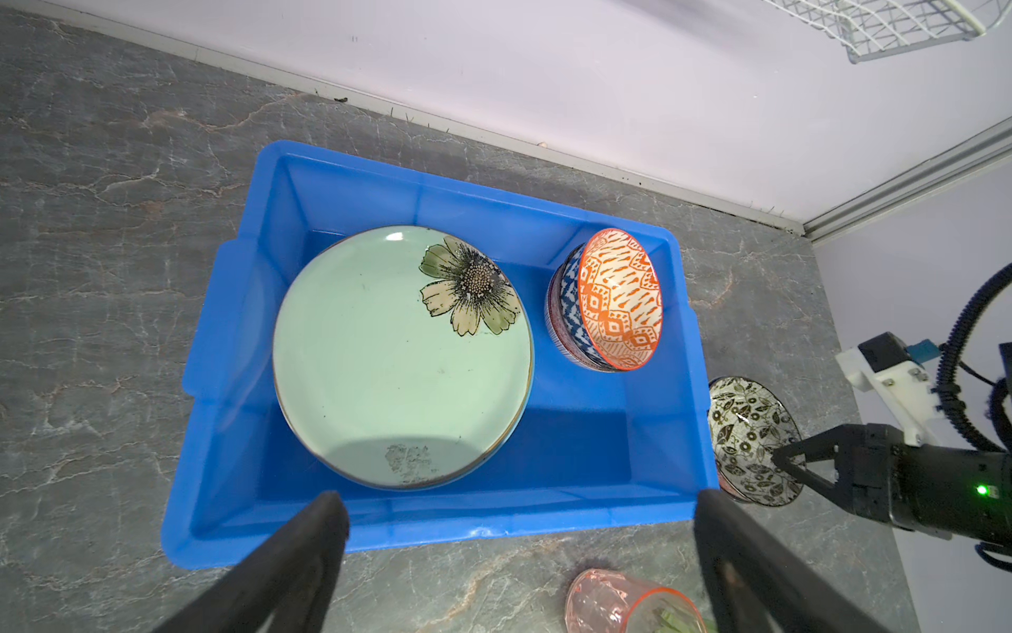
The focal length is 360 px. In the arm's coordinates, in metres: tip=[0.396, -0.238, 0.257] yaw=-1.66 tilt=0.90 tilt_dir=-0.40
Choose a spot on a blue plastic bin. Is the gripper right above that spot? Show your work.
Blue plastic bin: pixel (606, 458)
Going straight down, the gripper lands at: (415, 483)
Gap right in the picture ≈ 0.194 m
Gap up in the picture ≈ 0.016 m
Picture right, in the arm's axes = (cos(yaw), sin(yaw)) = (cos(-1.66), sin(-1.66)) = (-0.089, -0.996)
Picture up, in the arm's axes = (-sin(yaw), cos(yaw)) = (0.996, -0.089)
Move = gap right × picture right + gap up × picture up = 0.194 × (-0.089, -0.996) + 0.016 × (0.996, -0.089) = (-0.001, -0.195) m
Goal = tip + move = (0.396, -0.238) + (-0.001, -0.195) = (0.395, -0.433) m
Distance to move = √((-0.001)² + (-0.195)²) = 0.195 m
Lined up (within 0.02 m)? 0.195 ≥ 0.02, so no
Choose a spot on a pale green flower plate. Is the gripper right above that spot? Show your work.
Pale green flower plate: pixel (406, 344)
Going straight down, the gripper lands at: (415, 483)
Gap right in the picture ≈ -0.016 m
Gap up in the picture ≈ 0.100 m
Picture right, in the arm's axes = (cos(yaw), sin(yaw)) = (cos(-1.66), sin(-1.66)) = (-0.089, -0.996)
Picture up, in the arm's axes = (-sin(yaw), cos(yaw)) = (0.996, -0.089)
Move = gap right × picture right + gap up × picture up = -0.016 × (-0.089, -0.996) + 0.100 × (0.996, -0.089) = (0.101, 0.007) m
Goal = tip + move = (0.396, -0.238) + (0.101, 0.007) = (0.497, -0.231) m
Distance to move = √(0.101² + 0.007²) = 0.101 m
Lined up (within 0.02 m)? 0.101 ≥ 0.02, so no
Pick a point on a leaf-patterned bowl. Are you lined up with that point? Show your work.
Leaf-patterned bowl: pixel (753, 427)
Going straight down, the gripper lands at: (415, 483)
Gap right in the picture ≈ 0.355 m
Gap up in the picture ≈ 0.044 m
Picture right, in the arm's axes = (cos(yaw), sin(yaw)) = (cos(-1.66), sin(-1.66)) = (-0.089, -0.996)
Picture up, in the arm's axes = (-sin(yaw), cos(yaw)) = (0.996, -0.089)
Move = gap right × picture right + gap up × picture up = 0.355 × (-0.089, -0.996) + 0.044 × (0.996, -0.089) = (0.012, -0.357) m
Goal = tip + move = (0.396, -0.238) + (0.012, -0.357) = (0.408, -0.595) m
Distance to move = √(0.012² + (-0.357)²) = 0.357 m
Lined up (within 0.02 m)? 0.357 ≥ 0.02, so no
